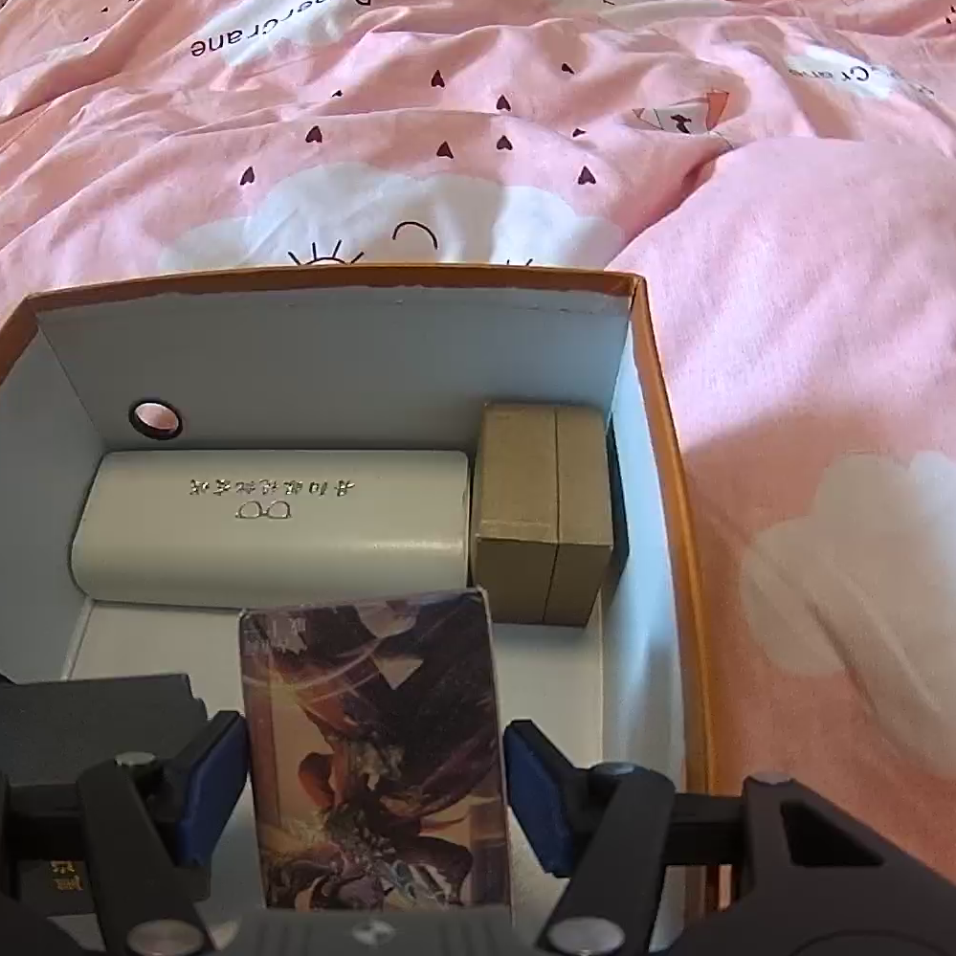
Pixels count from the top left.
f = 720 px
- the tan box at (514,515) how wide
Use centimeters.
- 2.7 centimeters
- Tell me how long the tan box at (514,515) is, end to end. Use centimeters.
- 7.8 centimeters
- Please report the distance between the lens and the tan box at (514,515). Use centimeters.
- 22.5 centimeters
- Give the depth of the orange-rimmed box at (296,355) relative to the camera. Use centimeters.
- 24.2 centimeters
